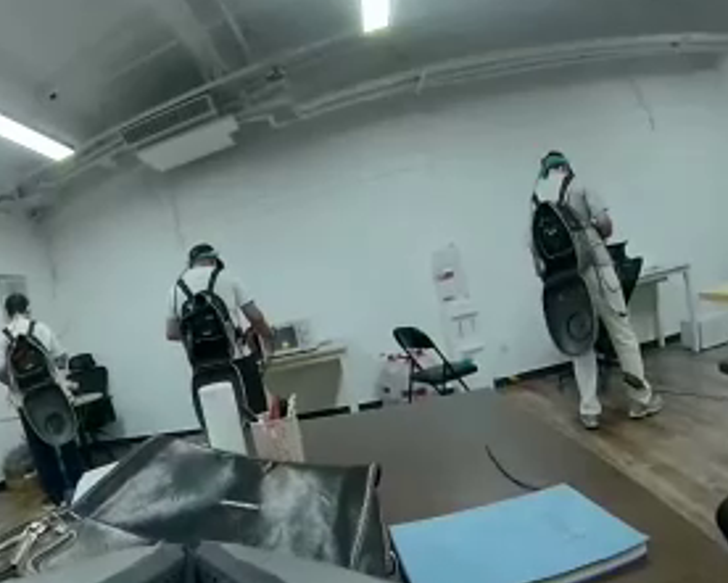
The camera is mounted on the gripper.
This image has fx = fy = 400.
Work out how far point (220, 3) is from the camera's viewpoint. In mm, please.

2655 millimeters, roughly.

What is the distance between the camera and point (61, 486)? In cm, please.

I'd say 216.5 centimeters.

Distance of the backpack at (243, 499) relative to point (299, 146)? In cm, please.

roughly 404.8 centimeters

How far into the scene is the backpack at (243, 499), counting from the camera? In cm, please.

Roughly 28.4 centimeters.

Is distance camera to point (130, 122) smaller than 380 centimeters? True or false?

True.

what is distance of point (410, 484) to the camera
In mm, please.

Roughly 587 millimeters from the viewpoint.

